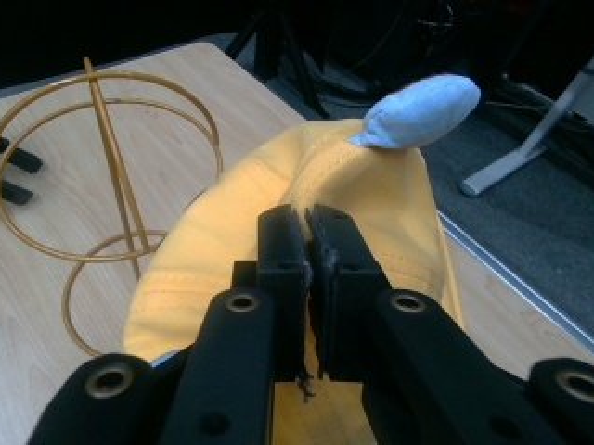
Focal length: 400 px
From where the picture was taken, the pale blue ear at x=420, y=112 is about 11.0 cm away.
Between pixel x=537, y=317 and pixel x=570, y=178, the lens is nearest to pixel x=537, y=317.
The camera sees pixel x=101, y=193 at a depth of 49.3 cm.
